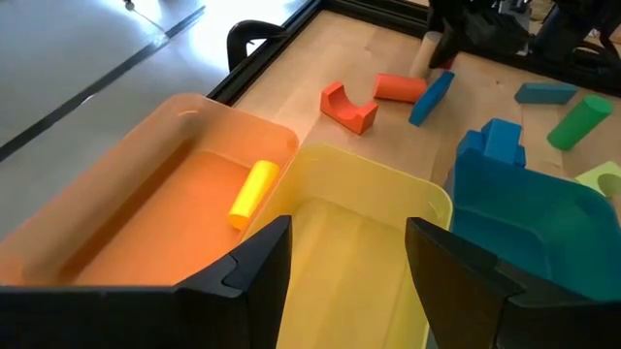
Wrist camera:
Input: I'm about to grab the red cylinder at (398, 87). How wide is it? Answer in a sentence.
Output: From the image, the width of the red cylinder at (398, 87) is estimated at 0.029 m.
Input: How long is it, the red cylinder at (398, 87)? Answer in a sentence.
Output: The length of the red cylinder at (398, 87) is about 0.060 m.
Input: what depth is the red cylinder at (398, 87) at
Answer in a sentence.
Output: In this image, the depth of the red cylinder at (398, 87) is roughly 0.386 m.
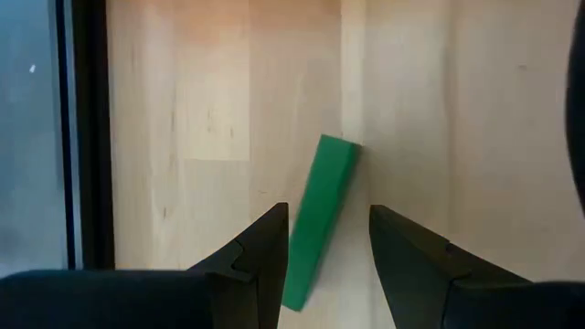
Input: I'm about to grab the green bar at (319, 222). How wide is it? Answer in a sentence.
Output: From the image, the width of the green bar at (319, 222) is estimated at 0.016 m.
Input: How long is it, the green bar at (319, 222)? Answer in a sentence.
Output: The length of the green bar at (319, 222) is about 0.075 m.
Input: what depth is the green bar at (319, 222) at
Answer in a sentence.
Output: In this image, the depth of the green bar at (319, 222) is roughly 0.120 m.
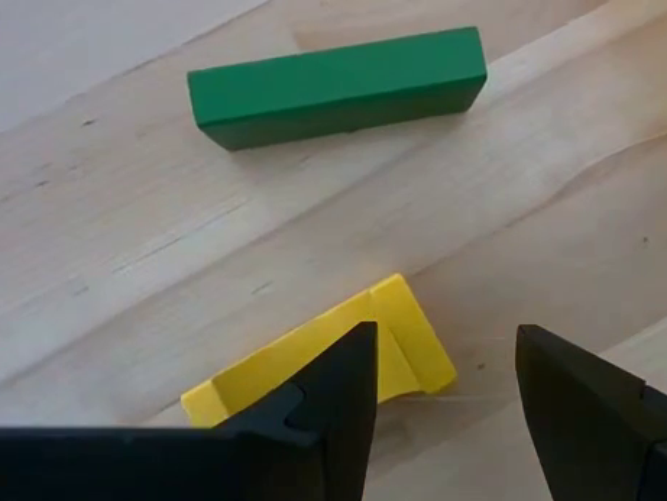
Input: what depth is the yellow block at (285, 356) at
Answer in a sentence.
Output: In this image, the depth of the yellow block at (285, 356) is roughly 0.122 m.
